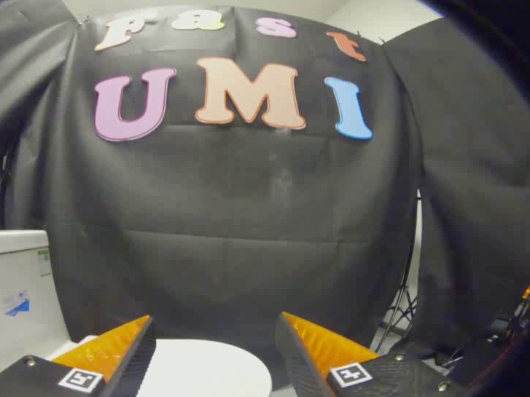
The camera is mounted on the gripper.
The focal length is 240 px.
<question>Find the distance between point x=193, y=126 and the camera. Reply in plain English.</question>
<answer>70.5 cm from the camera.</answer>
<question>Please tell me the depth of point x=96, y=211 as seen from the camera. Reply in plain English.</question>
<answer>61.0 cm from the camera.</answer>
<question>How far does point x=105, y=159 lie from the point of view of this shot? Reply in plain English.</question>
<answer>Estimated at 64.4 cm.</answer>
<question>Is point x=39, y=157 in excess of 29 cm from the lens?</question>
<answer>Yes.</answer>
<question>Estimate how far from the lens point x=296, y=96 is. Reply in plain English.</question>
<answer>78.6 cm.</answer>
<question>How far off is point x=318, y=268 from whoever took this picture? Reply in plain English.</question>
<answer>It's 67.8 cm away.</answer>
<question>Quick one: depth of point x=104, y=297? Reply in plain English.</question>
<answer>57.2 cm from the camera.</answer>
